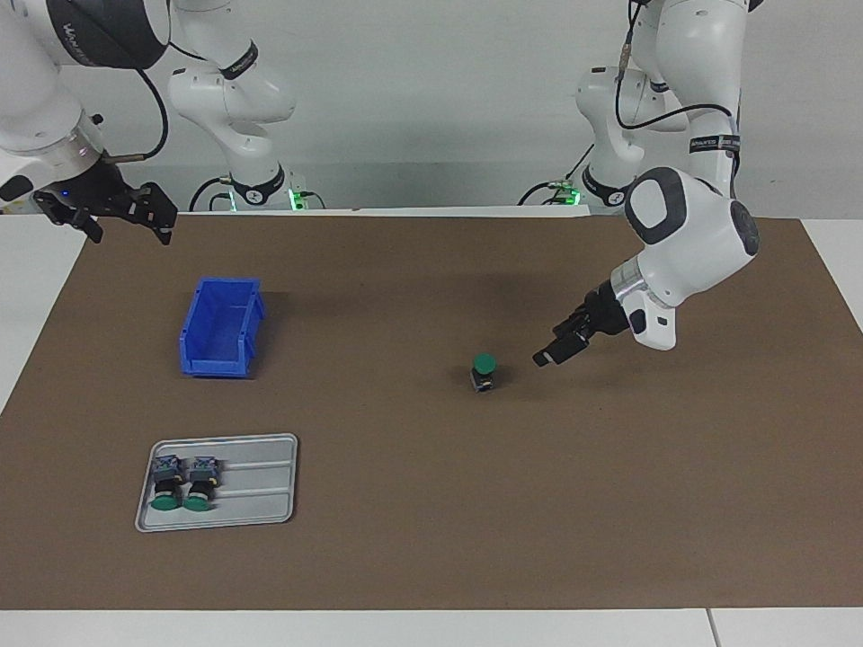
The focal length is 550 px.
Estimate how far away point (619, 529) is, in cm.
85.4
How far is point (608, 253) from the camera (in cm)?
117.7
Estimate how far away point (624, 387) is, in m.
0.997
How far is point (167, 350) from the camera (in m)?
1.022
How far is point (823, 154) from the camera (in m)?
1.914
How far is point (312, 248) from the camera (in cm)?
118.2
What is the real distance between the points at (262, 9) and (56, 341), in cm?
99.9
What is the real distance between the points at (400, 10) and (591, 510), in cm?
132.9
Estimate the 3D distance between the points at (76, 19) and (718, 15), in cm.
72.4
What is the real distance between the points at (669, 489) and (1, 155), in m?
0.973
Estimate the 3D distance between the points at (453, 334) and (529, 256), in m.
0.262
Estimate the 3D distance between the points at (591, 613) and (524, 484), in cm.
20.1
